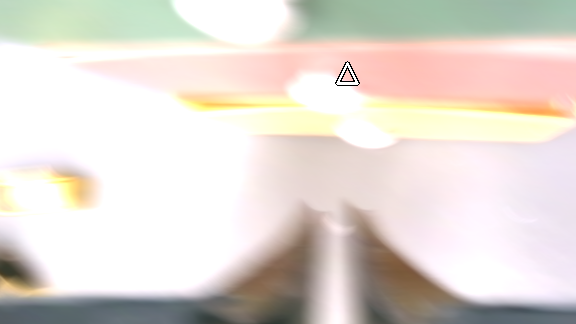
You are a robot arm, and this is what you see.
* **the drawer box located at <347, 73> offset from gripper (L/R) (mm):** right by 4
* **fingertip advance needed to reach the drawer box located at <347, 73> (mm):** 31
